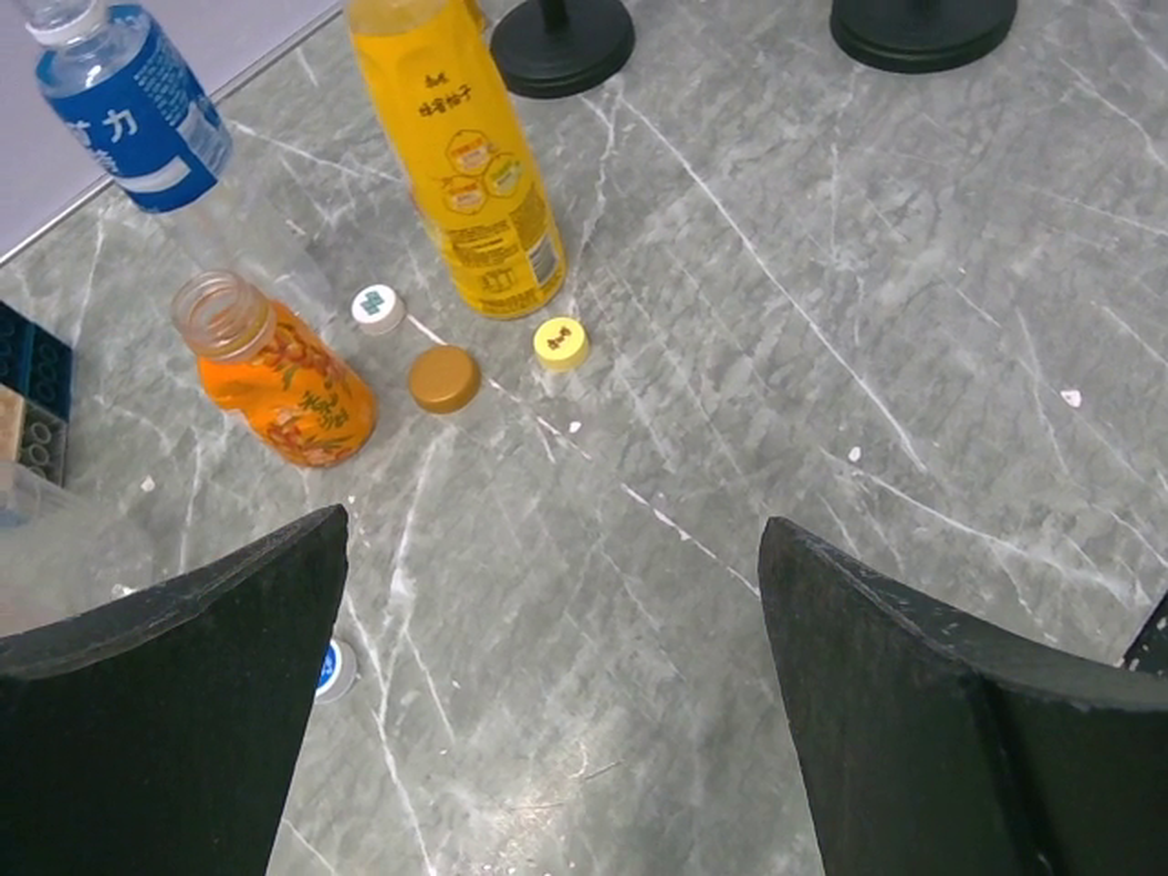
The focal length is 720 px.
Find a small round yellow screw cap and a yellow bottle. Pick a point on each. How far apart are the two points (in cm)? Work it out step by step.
Small round yellow screw cap: at (561, 338), depth ≈ 39.9 cm
Yellow bottle: at (424, 59), depth ≈ 28.9 cm
Difference across the image ≈ 11.2 cm
Depth difference = 39.9 - 28.9 = 11.0 cm
Straight-line distance = √(difference across the image² + depth difference²) = √(11.2² + 11.0²) = 15.7 cm
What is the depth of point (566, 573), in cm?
34.8
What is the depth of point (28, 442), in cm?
41.8
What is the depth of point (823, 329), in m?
0.38
